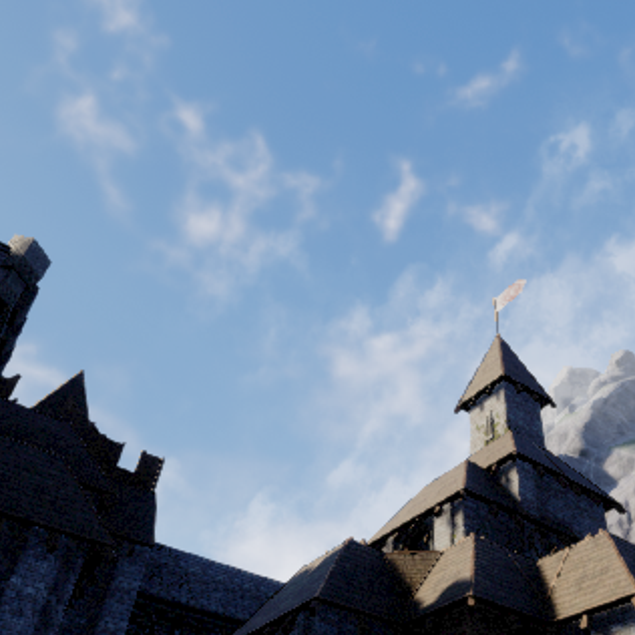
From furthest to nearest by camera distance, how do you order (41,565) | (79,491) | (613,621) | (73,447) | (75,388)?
(75,388) → (73,447) → (79,491) → (41,565) → (613,621)

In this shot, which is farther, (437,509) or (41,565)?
(437,509)

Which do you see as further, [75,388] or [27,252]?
[75,388]

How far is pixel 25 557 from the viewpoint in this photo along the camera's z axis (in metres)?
17.4

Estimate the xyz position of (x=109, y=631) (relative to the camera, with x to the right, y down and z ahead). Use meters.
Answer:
(-7.24, 11.25, 22.81)

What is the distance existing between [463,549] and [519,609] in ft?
11.0

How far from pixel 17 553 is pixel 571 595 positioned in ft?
50.5

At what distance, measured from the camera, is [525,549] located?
23761mm

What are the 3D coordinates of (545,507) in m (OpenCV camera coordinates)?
(9.94, 8.29, 26.22)

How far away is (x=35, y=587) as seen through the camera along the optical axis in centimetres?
1710

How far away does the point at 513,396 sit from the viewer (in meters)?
35.1

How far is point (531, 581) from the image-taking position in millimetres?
19141

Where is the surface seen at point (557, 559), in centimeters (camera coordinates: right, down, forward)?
(805, 812, 2000)

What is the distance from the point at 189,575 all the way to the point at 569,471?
19421 millimetres

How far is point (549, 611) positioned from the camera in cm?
1752

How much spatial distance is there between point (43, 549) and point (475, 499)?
48.7 ft

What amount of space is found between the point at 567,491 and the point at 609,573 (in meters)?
11.4

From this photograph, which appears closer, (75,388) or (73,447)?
(73,447)

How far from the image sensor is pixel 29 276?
29.4 meters

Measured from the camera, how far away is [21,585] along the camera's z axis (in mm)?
16973

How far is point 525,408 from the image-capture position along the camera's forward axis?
35.1 metres

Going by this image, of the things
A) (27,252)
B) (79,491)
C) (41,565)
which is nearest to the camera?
(41,565)

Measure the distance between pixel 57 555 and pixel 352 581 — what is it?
27.2ft
